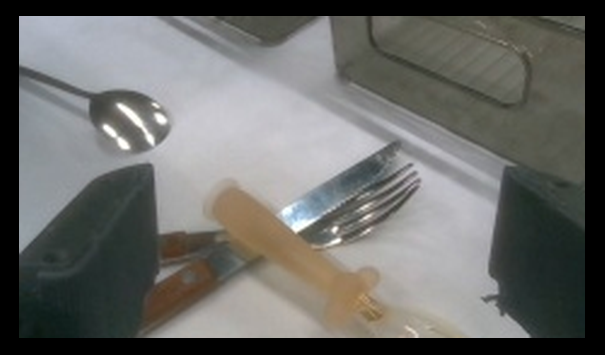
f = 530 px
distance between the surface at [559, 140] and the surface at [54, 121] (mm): 278
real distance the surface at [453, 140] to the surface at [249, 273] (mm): 119
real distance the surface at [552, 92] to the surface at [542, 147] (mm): 30
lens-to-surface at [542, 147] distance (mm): 226
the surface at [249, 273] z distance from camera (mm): 224
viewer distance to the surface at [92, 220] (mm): 77
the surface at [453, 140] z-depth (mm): 262
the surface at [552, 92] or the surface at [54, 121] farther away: surface at [54, 121]
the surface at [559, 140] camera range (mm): 217
